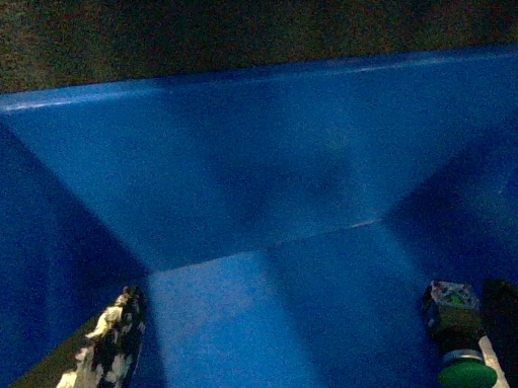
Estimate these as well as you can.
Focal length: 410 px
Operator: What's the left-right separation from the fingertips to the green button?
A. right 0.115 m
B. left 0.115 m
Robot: A.
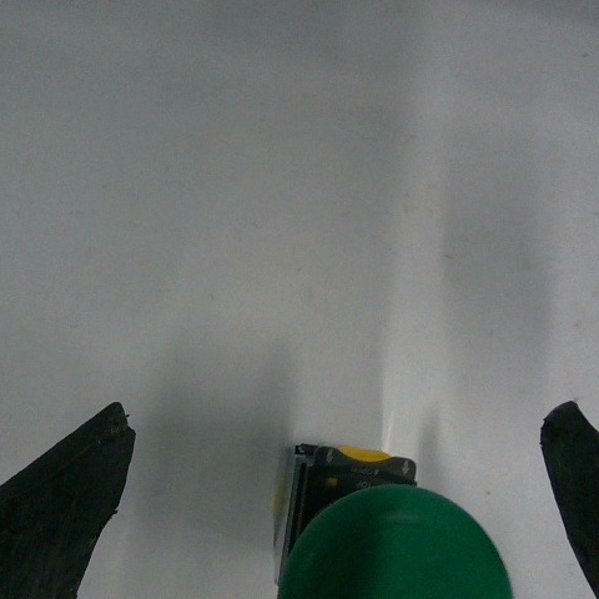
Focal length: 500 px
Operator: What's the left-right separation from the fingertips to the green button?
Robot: right 0.006 m
